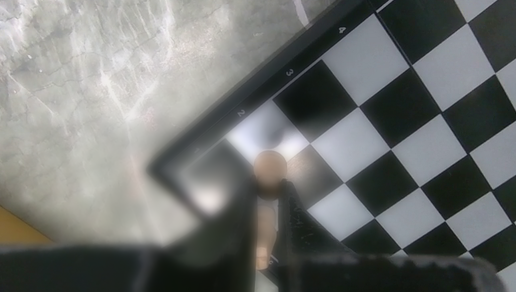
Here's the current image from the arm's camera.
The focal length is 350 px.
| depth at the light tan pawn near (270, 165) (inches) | 6 |
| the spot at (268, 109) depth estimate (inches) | 7 |
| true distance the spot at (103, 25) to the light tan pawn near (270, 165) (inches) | 4 |
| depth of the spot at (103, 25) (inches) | 7 |
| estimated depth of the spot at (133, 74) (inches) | 7 |
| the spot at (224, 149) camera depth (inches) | 7 |
